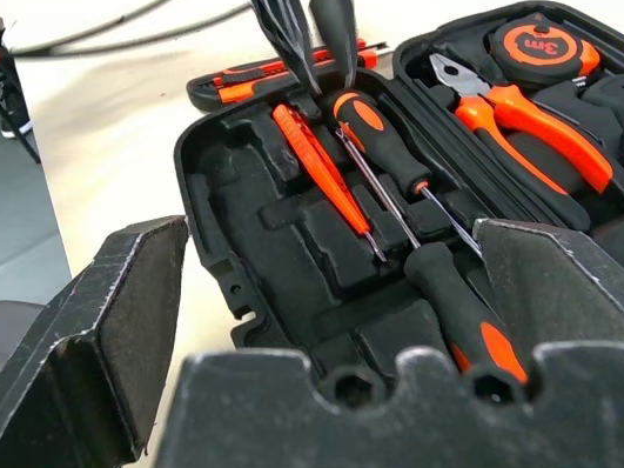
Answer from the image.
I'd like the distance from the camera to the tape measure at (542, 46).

28.8 cm

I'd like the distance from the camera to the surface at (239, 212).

26.1 cm

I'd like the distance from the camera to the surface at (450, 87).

28.0 cm

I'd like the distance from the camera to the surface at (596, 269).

6.7 cm

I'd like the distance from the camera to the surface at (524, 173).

23.2 cm

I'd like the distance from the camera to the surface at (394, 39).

34.6 cm

